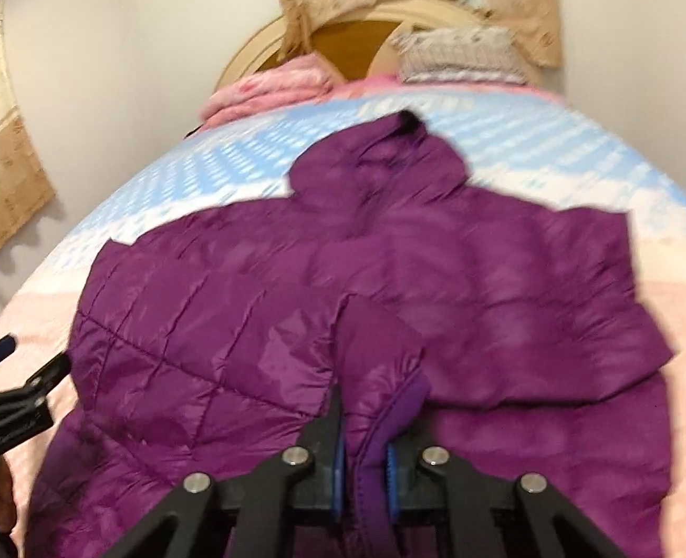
What distance is the purple hooded puffer jacket at (424,290) from the camera at? Answer: Approx. 20.0 centimeters.
What distance is point (507,340) from the camera at? Answer: Approx. 15.9 centimeters.
What distance is point (523,387) from the camera at? Answer: Approx. 13.5 centimeters.
